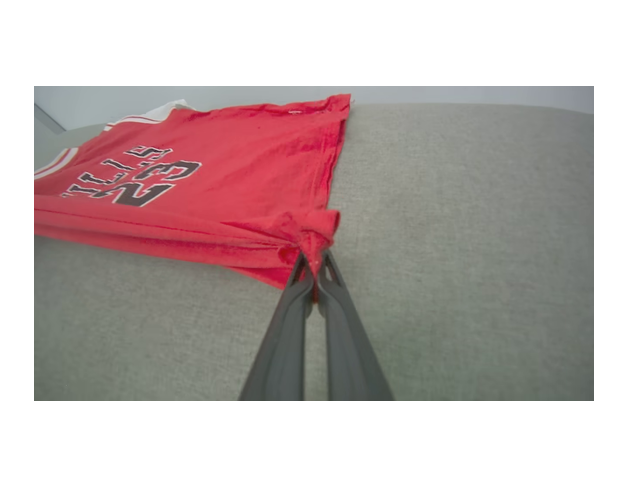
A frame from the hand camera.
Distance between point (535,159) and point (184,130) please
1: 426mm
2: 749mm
1
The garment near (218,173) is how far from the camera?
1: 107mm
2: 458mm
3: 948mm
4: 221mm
4
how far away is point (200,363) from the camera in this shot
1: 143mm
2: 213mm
1
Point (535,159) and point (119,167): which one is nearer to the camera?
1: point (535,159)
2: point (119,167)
1
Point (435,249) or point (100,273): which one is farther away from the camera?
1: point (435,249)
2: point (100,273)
2
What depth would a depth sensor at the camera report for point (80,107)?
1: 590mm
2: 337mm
1
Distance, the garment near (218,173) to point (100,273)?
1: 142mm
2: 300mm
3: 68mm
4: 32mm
1
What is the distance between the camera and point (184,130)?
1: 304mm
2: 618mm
1
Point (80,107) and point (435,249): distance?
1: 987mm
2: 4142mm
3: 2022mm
1
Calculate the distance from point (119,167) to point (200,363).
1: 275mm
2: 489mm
1
